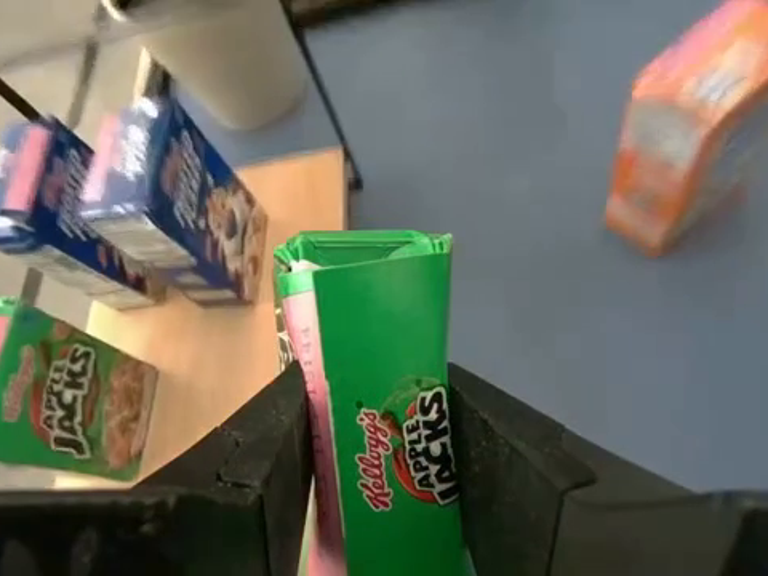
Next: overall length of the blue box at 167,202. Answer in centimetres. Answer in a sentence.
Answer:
It comes to about 12.9cm.
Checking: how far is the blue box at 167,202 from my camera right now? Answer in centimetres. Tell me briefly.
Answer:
Looks like 25.9cm.
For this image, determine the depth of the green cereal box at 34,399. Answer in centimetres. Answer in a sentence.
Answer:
The green cereal box at 34,399 sits about 25.1cm away.
